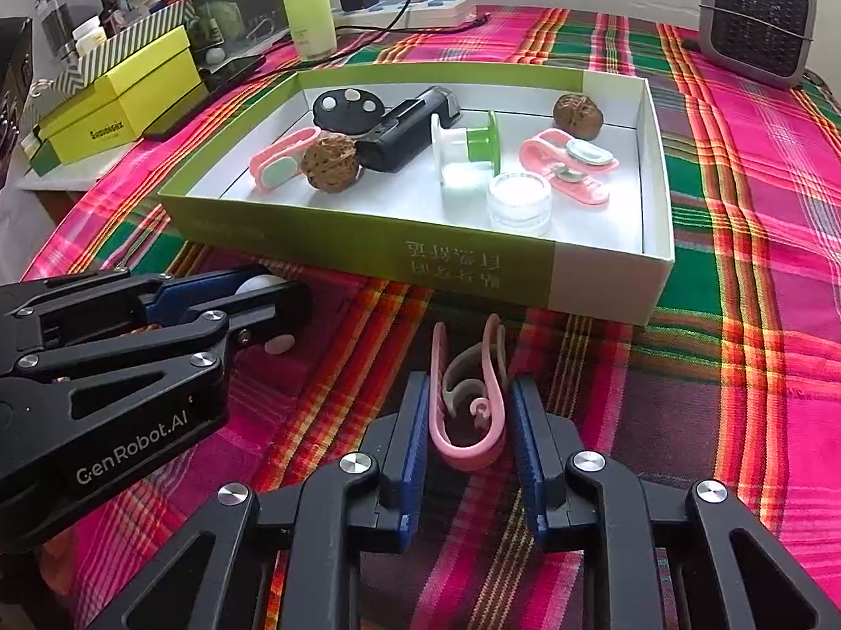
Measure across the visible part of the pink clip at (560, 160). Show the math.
Actual size ≈ 4.5 cm
Edges: (524, 141), (607, 186)
Apparent size = sqrt((607 - 524)^2 + (186 - 141)^2) = 94 px
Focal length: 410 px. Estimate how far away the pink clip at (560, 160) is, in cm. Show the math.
Distance = focal length * actual size / apparent size = 410 * 4.5 / 94 = 19.6 cm
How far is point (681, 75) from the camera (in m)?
0.28
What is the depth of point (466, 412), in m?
0.12
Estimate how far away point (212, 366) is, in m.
0.08
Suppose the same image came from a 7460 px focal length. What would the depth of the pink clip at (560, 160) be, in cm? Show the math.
Distance = focal length * actual size / apparent size = 7460 * 4.5 / 94 = 357.1 cm
